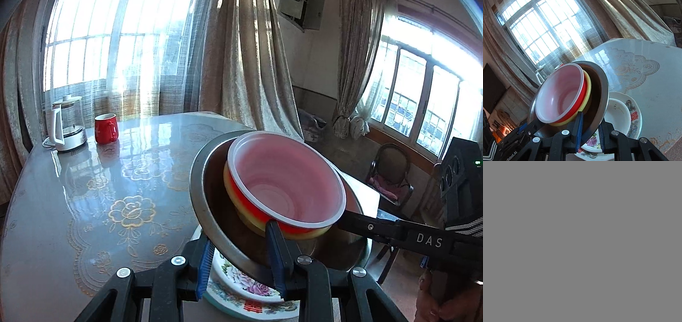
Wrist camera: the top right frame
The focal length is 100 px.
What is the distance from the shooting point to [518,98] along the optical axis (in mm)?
1323

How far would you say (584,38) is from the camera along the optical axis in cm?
115.4

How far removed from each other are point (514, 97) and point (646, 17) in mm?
2284

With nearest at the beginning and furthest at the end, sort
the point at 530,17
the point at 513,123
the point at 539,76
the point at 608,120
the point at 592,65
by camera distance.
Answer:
the point at 592,65
the point at 608,120
the point at 539,76
the point at 530,17
the point at 513,123

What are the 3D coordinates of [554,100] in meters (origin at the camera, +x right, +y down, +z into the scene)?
(-0.059, 0.042, 0.193)

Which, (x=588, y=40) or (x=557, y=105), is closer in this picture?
(x=557, y=105)

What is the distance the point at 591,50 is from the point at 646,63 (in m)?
0.66

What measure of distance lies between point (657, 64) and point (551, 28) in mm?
1296

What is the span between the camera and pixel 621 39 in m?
0.75

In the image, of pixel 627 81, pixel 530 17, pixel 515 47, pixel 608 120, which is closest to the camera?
pixel 608 120

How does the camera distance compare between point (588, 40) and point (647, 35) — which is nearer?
point (647, 35)

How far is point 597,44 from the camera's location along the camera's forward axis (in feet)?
3.88

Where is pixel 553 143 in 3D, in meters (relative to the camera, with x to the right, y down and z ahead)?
(-0.025, 0.049, 0.062)

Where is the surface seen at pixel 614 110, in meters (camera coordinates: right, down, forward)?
(0.085, 0.080, 0.239)

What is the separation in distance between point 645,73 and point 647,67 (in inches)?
1.75

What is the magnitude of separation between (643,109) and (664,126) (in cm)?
7.7

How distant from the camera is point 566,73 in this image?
0.19 m

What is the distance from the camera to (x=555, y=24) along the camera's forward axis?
1184 mm

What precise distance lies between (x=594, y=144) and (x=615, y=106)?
0.375 ft

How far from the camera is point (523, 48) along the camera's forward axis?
120.1 centimetres

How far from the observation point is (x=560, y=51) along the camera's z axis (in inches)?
47.83

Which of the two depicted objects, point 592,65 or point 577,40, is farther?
point 577,40

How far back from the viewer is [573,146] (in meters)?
0.06
